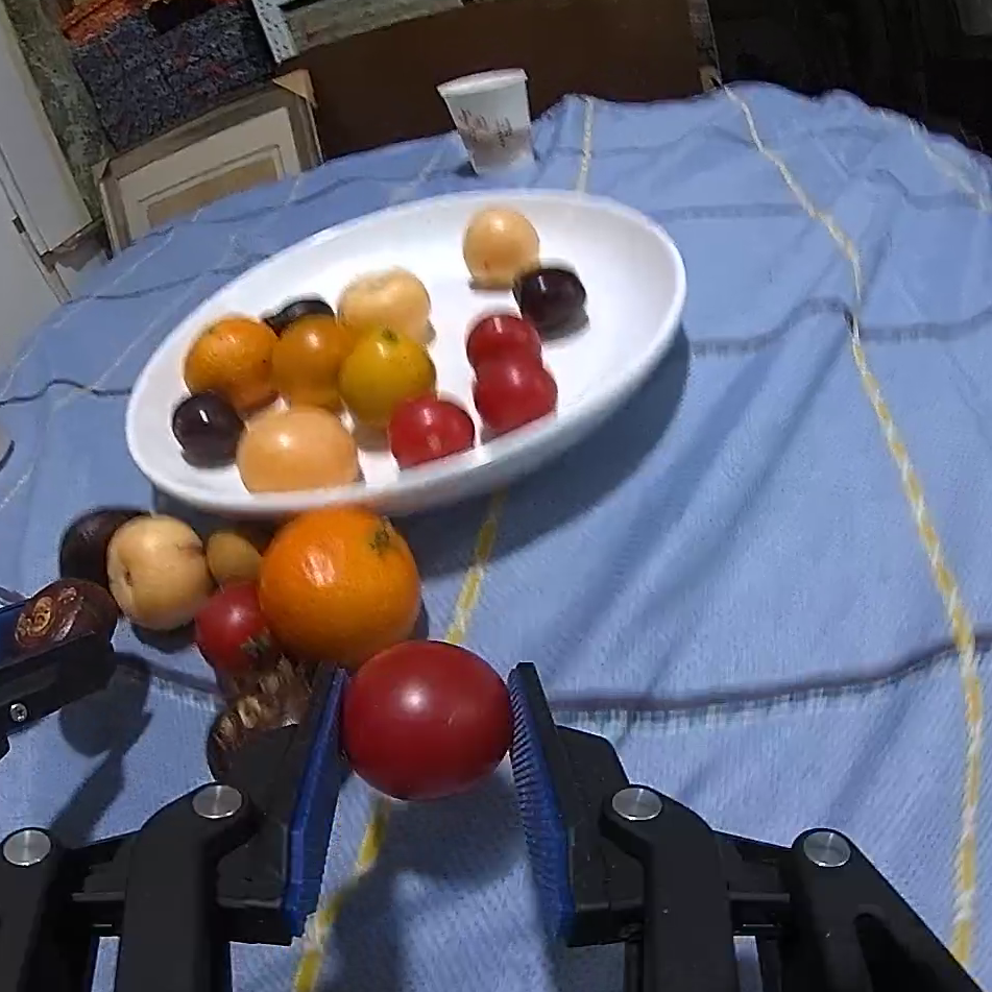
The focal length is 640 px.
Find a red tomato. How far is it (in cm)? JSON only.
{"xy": [425, 719], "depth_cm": 10.7}
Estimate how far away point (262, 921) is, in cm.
6.1
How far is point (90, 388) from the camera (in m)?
0.398
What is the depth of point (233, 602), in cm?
18.7
